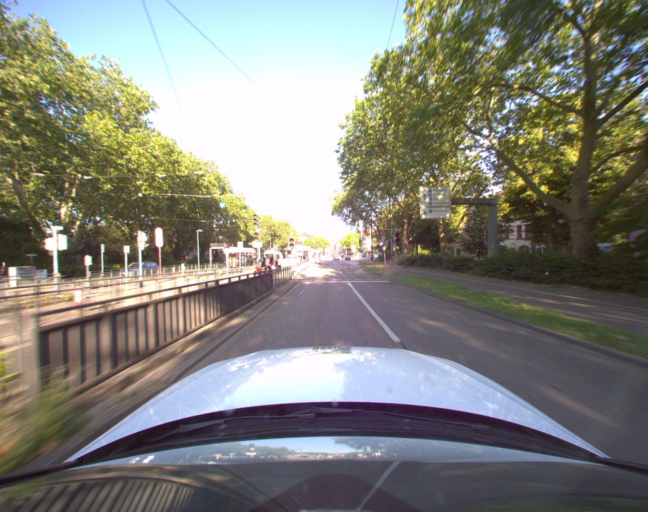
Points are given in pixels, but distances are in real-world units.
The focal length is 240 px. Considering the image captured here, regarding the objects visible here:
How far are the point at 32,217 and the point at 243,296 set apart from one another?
29.4 m

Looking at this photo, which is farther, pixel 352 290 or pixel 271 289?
pixel 352 290

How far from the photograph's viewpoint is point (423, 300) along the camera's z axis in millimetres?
8608

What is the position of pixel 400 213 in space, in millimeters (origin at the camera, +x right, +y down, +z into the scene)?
(13872, -7937, 47064)

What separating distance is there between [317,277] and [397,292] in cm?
953

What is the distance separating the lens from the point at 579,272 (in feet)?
29.3

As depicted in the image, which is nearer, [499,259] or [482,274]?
[499,259]

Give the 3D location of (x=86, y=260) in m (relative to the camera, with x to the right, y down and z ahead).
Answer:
(-11.83, 0.29, 11.84)

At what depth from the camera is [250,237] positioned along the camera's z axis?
222 ft

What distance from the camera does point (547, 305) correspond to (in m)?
6.62

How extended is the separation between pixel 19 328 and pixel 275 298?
276 inches

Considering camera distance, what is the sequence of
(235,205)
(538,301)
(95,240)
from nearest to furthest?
(538,301) → (95,240) → (235,205)

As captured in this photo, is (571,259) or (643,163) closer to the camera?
(643,163)

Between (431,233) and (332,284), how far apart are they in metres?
37.8

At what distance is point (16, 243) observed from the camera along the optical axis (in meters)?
21.8

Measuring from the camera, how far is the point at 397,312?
684 cm

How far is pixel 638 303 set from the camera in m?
6.35

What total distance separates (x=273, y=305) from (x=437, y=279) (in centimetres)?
900

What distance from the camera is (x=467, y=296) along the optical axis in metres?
8.49

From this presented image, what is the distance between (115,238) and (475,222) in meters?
48.8

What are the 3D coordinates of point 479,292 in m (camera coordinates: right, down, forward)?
(5.38, 1.34, 8.66)

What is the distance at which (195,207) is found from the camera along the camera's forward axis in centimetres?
3487

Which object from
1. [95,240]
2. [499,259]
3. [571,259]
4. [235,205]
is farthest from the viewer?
[235,205]
